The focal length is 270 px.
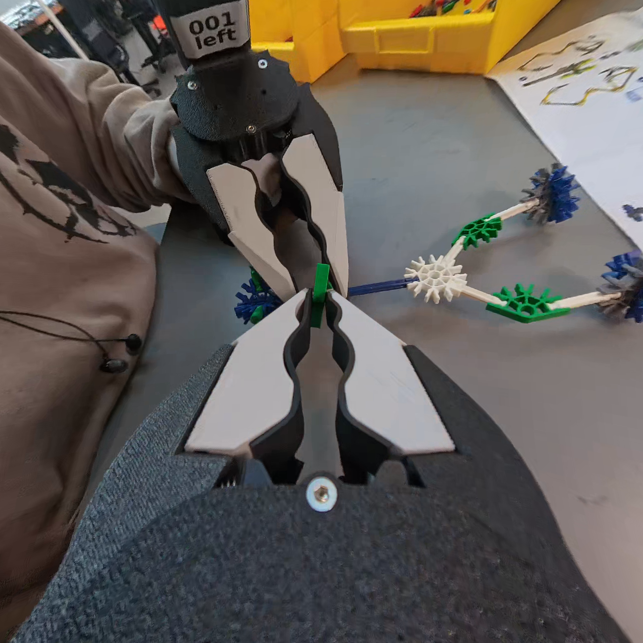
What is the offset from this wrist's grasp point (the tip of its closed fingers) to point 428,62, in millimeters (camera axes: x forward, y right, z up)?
(162, 125, 287)

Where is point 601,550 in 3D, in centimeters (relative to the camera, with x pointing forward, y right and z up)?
(11.5, 11.9, -9.8)

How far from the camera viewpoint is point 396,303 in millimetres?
199

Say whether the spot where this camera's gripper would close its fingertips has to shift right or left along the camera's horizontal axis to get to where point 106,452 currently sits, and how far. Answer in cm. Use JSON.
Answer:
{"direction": "left", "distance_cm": 16.9}

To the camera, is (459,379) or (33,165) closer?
(459,379)

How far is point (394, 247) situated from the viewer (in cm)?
22.3

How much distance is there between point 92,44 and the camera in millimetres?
2278

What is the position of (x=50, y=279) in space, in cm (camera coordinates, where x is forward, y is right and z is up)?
(21.6, -21.8, 3.3)

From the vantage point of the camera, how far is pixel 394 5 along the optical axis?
1.238ft

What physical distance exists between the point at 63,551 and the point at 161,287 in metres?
0.226

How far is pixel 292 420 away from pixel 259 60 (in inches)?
8.18

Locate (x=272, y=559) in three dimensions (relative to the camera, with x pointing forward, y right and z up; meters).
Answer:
(0.044, -0.008, -0.038)

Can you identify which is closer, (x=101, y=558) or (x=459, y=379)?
(x=101, y=558)

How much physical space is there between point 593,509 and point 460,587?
136 millimetres

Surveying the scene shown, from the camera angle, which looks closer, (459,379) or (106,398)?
(459,379)

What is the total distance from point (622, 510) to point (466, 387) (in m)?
0.076

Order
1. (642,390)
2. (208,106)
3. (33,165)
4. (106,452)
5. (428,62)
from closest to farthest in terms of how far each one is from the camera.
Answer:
(642,390) < (208,106) < (106,452) < (33,165) < (428,62)

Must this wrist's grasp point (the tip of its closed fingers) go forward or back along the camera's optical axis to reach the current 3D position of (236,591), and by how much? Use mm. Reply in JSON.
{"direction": "back", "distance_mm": 112}

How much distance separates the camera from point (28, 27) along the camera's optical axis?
1.842 m

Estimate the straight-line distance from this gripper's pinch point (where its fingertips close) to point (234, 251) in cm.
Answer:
16.9

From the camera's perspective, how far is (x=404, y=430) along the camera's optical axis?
0.223 feet

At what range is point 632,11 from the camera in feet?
0.885

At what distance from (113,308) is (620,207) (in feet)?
1.313

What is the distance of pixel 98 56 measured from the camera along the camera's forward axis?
2366 mm

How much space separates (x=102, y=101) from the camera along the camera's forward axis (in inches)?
11.69

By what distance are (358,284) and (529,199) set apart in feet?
0.419

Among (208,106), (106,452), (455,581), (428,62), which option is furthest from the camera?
(428,62)
